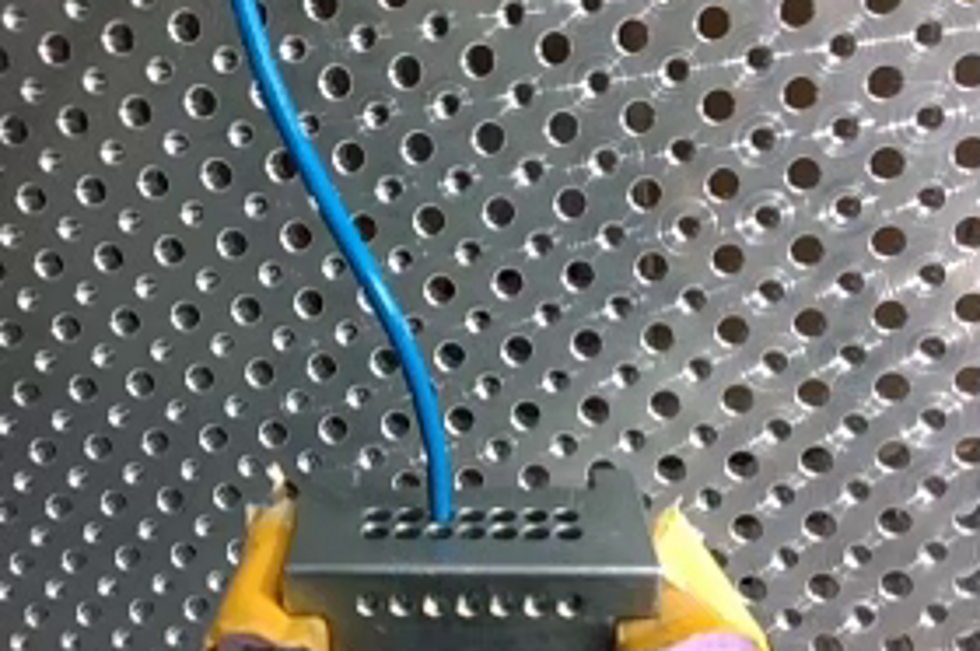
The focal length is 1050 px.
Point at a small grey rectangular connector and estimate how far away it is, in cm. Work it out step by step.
Location: (505, 582)
Opposite edges: (288, 570), (655, 562)
Apparent size = √((655 - 288)² + (570 - 562)²) = 367 px
True size ≈ 4.3 cm
Distance = focal length · true size / apparent size = 1050 · 4.3 / 367 = 12.3 cm
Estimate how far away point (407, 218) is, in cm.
29.8
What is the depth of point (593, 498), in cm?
13.7
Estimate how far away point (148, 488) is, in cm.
34.3
